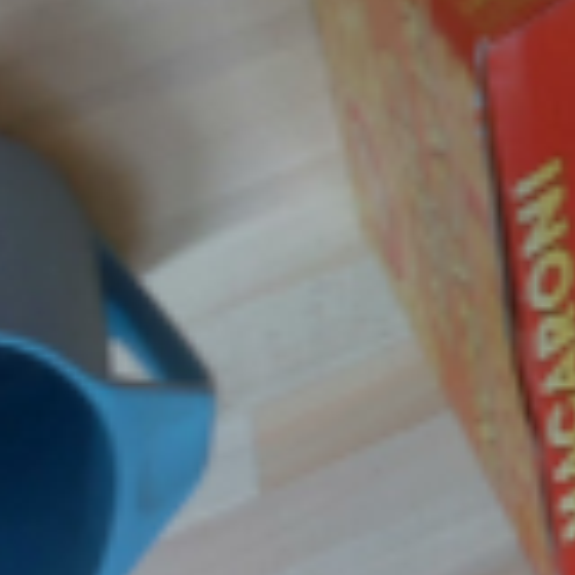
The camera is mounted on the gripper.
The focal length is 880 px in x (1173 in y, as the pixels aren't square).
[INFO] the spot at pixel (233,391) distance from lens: 35 cm.
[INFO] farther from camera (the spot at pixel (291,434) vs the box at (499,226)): The spot at pixel (291,434).
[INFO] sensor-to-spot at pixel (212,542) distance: 37 cm.
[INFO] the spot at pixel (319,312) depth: 35 cm.
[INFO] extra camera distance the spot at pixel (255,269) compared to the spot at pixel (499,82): 17 cm.
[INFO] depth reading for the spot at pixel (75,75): 29 cm.
